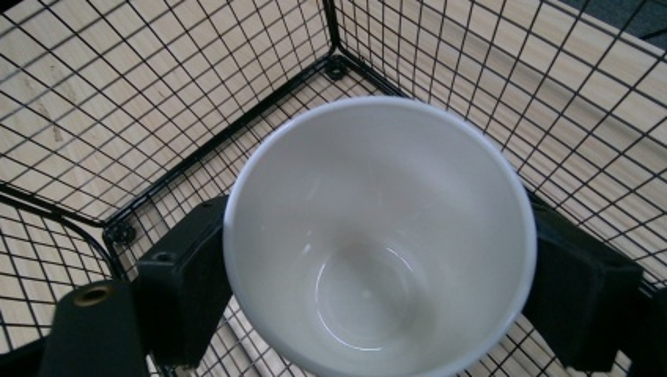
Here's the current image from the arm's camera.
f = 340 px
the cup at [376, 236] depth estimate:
4.5 in.
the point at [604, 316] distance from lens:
2.3 in.
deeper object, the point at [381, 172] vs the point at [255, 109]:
The point at [255, 109].
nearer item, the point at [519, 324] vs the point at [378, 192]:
The point at [378, 192].
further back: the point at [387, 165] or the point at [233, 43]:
The point at [233, 43].
